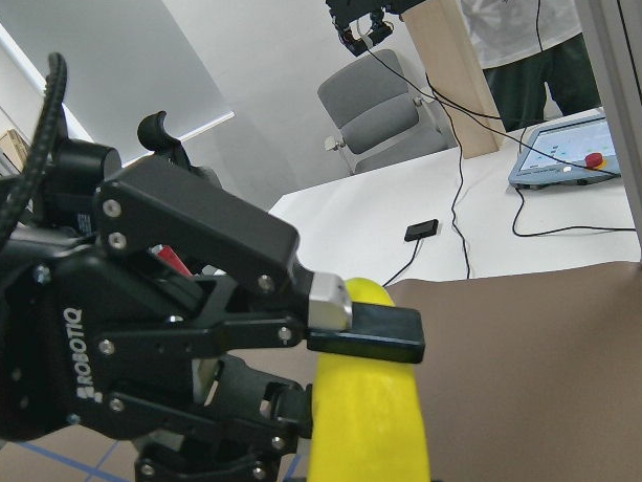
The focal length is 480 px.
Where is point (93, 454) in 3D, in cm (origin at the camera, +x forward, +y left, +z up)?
(83.4, 39.4, -37.0)

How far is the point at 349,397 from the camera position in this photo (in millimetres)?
150

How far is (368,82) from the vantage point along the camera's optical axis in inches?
98.67

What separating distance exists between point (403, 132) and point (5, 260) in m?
2.56

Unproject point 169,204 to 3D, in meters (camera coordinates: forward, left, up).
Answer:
(0.156, 0.049, 0.012)

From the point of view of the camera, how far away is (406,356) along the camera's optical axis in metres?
0.16

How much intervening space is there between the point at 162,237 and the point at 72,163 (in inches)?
2.05

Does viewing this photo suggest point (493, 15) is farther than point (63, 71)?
Yes

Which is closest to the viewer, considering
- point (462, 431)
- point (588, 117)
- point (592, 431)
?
point (592, 431)

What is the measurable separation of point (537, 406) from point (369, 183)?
1027mm

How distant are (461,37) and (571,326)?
32.21 inches

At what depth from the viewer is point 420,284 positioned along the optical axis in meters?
0.75

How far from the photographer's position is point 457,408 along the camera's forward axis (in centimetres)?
53.6

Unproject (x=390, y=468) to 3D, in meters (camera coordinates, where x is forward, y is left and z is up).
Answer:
(0.133, -0.019, -0.063)

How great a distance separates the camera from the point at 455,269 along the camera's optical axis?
91.7 cm

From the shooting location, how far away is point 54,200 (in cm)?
18.2

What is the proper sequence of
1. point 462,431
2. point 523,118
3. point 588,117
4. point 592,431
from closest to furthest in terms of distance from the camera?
point 592,431 < point 462,431 < point 588,117 < point 523,118

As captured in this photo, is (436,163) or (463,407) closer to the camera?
(463,407)

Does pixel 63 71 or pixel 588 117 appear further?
pixel 588 117

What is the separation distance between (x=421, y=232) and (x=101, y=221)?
3.117 feet

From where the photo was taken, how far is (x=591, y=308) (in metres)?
0.55

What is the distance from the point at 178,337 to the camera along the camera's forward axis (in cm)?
17.1

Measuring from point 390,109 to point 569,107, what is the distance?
1.11 meters
